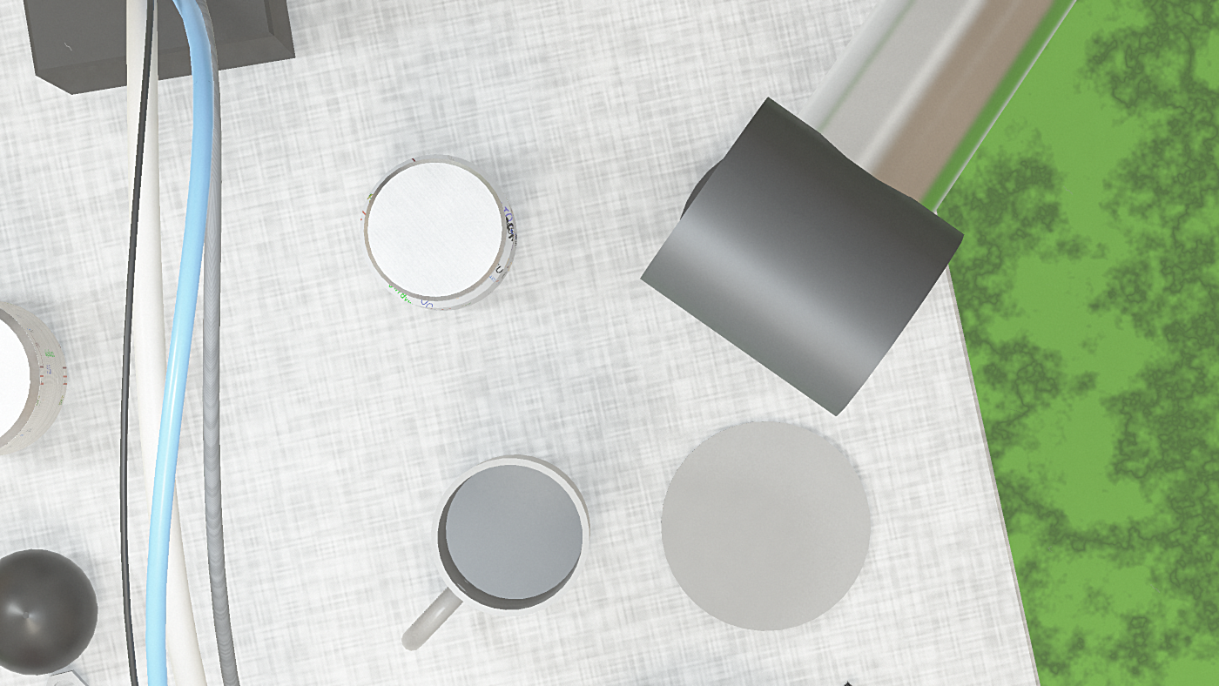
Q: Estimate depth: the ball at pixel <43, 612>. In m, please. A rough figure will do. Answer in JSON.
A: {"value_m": 2.1}
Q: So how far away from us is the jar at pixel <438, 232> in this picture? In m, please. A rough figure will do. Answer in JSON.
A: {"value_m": 2.0}
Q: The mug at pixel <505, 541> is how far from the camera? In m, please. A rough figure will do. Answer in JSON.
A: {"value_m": 2.1}
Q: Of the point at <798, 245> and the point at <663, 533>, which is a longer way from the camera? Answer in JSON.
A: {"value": "point at <663, 533>"}
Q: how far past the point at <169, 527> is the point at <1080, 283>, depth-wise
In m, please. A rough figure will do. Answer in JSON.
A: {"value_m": 1.0}
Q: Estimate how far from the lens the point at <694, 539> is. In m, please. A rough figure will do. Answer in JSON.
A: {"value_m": 2.1}
